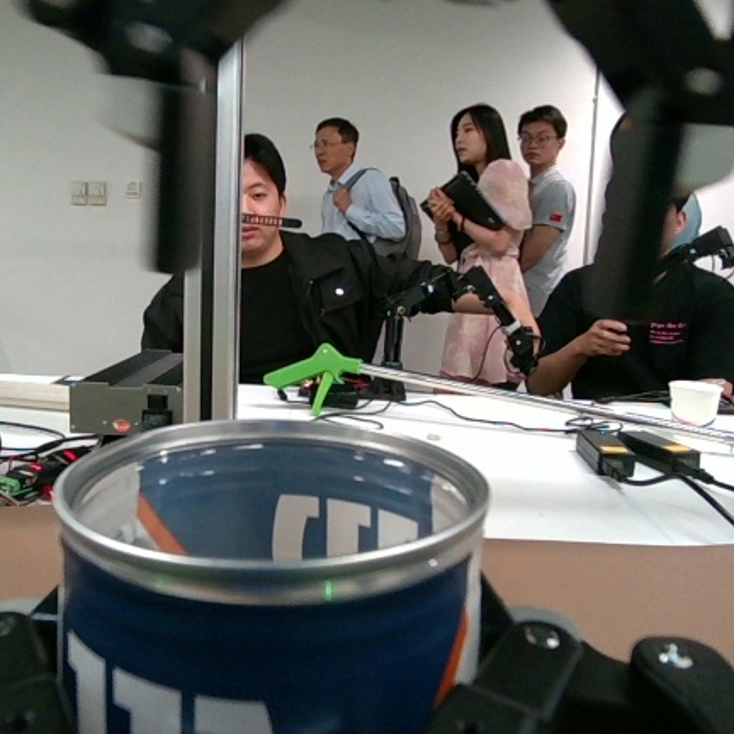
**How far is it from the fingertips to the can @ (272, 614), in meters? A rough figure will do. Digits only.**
0.09

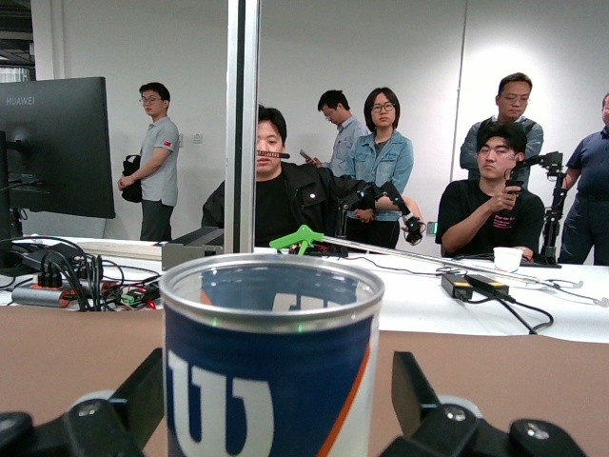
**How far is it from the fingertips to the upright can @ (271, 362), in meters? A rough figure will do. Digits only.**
0.08

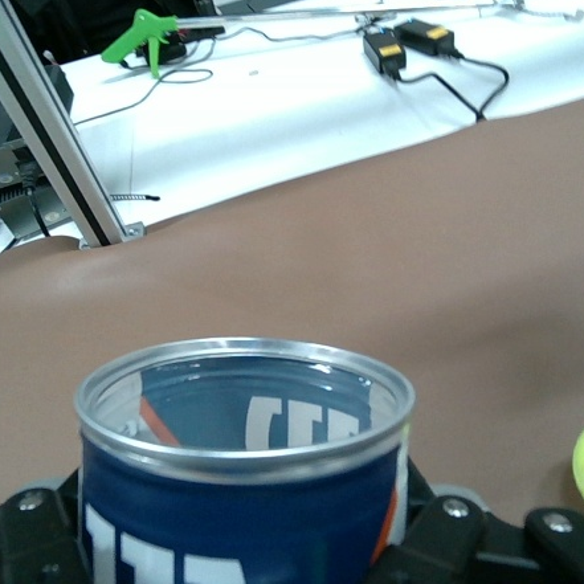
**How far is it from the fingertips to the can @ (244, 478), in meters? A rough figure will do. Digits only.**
0.09

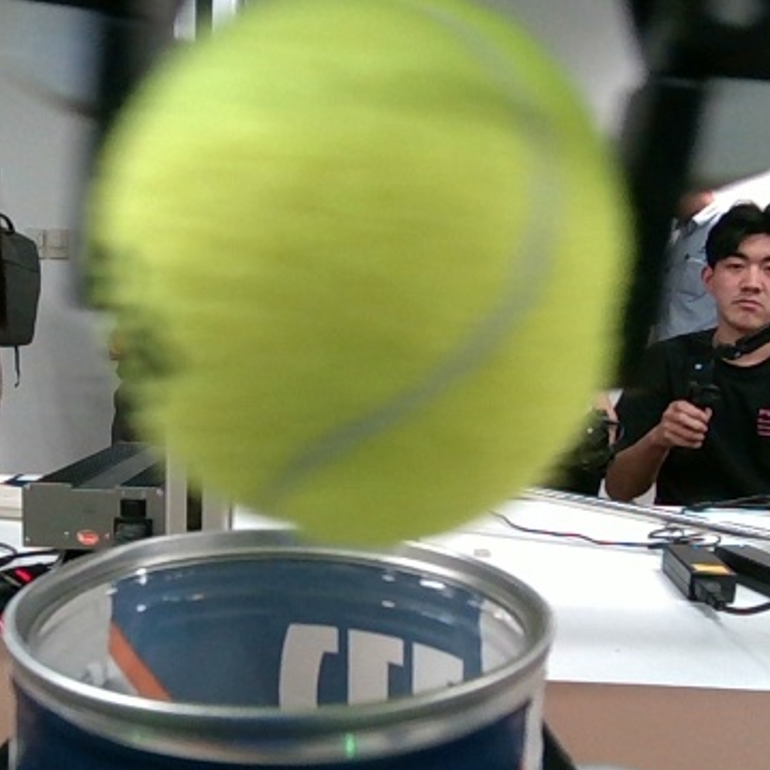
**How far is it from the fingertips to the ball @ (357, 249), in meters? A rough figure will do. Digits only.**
0.10

